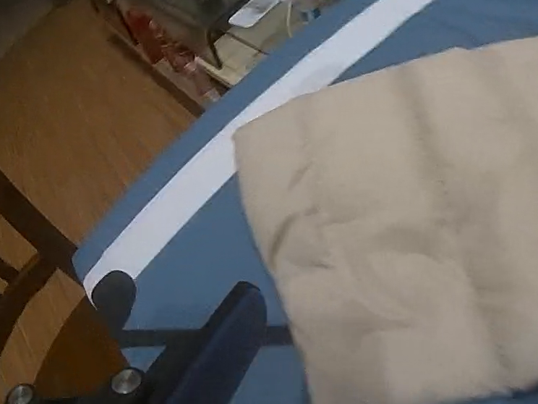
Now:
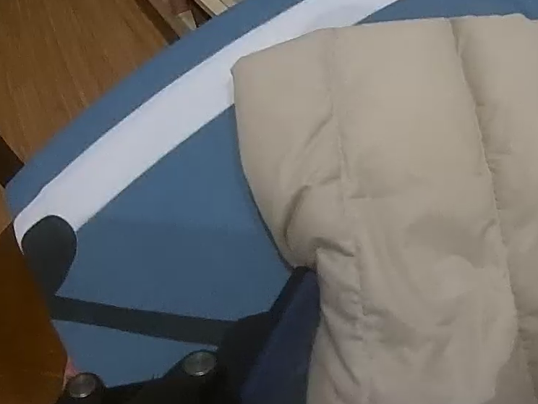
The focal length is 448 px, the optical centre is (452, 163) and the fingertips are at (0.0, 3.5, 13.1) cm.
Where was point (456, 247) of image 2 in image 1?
[414, 247]
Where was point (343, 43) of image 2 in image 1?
[315, 104]
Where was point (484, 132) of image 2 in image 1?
[431, 153]
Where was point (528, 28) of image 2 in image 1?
[466, 58]
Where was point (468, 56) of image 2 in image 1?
[415, 94]
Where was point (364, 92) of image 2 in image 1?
[331, 142]
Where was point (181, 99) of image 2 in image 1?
[202, 168]
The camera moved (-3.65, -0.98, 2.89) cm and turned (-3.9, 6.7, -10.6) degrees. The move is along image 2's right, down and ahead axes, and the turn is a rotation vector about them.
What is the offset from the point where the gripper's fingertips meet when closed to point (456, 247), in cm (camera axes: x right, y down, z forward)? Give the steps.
Same point in image 1: (414, 247)
Lens distortion: small
Without the rotation = (414, 247) rotated by (3.9, -6.7, 10.6) degrees = (349, 204)
Shift in x = 349 - 456 = -107 px
Pixels from centre = 349 - 452 = -103 px
Depth = (focal length · move right - pixels from centre · move ahead) / shift = (448 · (-3.65) - (-103) · 2.89) / (-107) = (-1635.2 - (-297.67)) / (-107) = -1337.53 / (-107) = 12.5 cm
Right of the camera = (x - centre x) · depth / focal length = (456 - 452) · 12.5 / 448 = 0.1 cm
Down from the camera = (y - centre y) · depth / focal length = (247 - 163) · 12.5 / 448 = 2.3 cm
Offset = (right, down, depth) - fingertips = (0.1, 2.3, 12.5) - (0.0, 3.5, 13.1) = (0.1, -1.2, -0.6) cm
Would the fingertips close on that exact spot? maybe
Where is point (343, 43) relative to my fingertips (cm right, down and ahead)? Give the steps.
Same point in image 1: (315, 104)
Lens distortion: small
Without the rotation = (315, 104) rotated by (3.9, -6.7, 10.6) degrees = (270, 39)
Shift in x = 270 - 343 = -73 px
Pixels from centre = 270 - 452 = -182 px
Depth = (focal length · move right - pixels from centre · move ahead) / shift = (448 · (-3.65) - (-182) · 2.89) / (-73) = (-1635.2 - (-525.98)) / (-73) = -1109.22 / (-73) = 15.2 cm
Right of the camera ≈ -3.9 cm
Down from the camera ≈ -4.3 cm
Offset = (right, down, depth) - fingertips = (-3.9, -4.3, 15.2) - (0.0, 3.5, 13.1) = (-3.9, -7.8, 2.1) cm
Would the fingertips close on that exact spot? no
